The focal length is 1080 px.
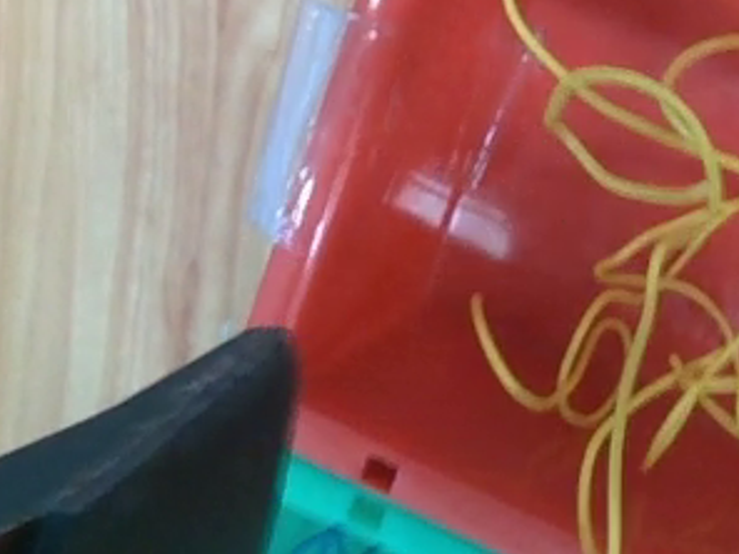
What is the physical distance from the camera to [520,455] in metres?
0.218

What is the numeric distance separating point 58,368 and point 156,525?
237 mm

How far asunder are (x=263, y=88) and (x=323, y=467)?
11.6 cm

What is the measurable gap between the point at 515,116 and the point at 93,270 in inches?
5.23

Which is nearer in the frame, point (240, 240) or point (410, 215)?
point (410, 215)

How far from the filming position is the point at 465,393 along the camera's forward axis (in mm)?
235

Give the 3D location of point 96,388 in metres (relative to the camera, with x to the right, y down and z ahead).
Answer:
(-0.077, 0.032, 0.331)

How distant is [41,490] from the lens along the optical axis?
9.6 centimetres

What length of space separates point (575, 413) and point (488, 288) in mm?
45

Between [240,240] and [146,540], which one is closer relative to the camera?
[146,540]

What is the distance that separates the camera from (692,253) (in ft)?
0.803

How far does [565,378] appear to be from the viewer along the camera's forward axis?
23.3cm

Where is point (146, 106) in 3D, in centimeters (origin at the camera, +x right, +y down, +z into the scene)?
(-5.9, -4.6, 30.4)

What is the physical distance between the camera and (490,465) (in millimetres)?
211

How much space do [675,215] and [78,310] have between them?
0.571ft

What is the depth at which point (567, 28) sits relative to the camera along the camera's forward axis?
0.825ft

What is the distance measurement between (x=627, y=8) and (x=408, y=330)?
9.0cm

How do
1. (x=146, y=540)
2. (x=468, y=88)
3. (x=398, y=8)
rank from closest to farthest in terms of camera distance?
1. (x=146, y=540)
2. (x=398, y=8)
3. (x=468, y=88)

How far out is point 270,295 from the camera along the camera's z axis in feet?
0.683

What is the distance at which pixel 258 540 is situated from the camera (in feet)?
0.465

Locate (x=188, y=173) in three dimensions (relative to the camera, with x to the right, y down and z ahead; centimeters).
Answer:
(-4.7, -2.8, 30.4)

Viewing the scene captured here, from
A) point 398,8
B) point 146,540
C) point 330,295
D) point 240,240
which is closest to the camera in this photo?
point 146,540
